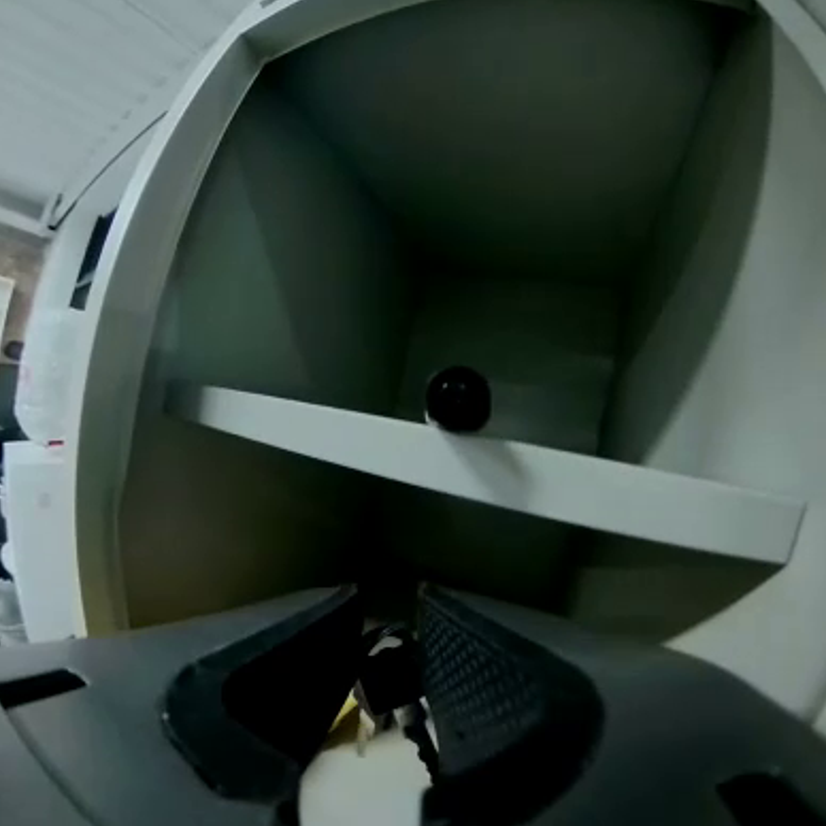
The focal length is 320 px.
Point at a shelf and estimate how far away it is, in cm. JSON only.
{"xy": [560, 482], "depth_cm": 8.6}
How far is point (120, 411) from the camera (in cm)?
12.3
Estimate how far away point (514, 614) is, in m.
0.083
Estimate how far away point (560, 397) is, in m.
0.405
